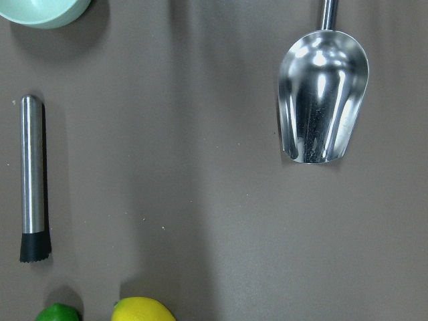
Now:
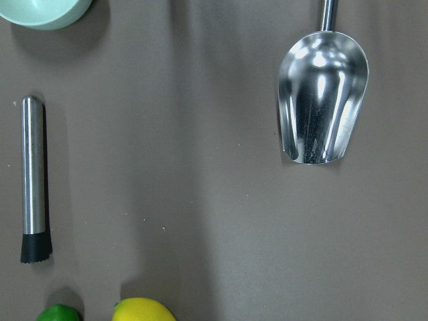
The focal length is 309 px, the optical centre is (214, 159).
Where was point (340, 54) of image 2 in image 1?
[340, 53]
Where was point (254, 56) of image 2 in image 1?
[254, 55]
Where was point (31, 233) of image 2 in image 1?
[30, 232]
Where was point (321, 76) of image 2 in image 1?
[321, 75]
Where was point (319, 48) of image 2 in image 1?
[319, 47]
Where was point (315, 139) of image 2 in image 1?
[315, 138]
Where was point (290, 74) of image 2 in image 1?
[290, 73]
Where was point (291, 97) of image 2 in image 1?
[291, 96]
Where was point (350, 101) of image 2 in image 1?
[350, 101]
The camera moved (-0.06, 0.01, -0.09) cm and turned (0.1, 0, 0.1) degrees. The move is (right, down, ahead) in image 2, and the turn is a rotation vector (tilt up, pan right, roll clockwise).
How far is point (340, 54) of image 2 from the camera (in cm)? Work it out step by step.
Same point in image 1: (340, 53)
Lens distortion: small
Without the rotation = (340, 53) rotated by (-0.1, 0, -0.1) degrees = (340, 53)
Shift in y = 53 - 54 = -1 px, too small to triangulate
Estimated depth ~ 33.6 cm
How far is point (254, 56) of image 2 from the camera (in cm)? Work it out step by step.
Same point in image 1: (254, 55)
Lens distortion: small
Without the rotation = (254, 55) rotated by (-0.1, 0, -0.1) degrees = (254, 56)
Shift in x = 254 - 254 = 0 px, too small to triangulate
Estimated depth ~ 38.0 cm
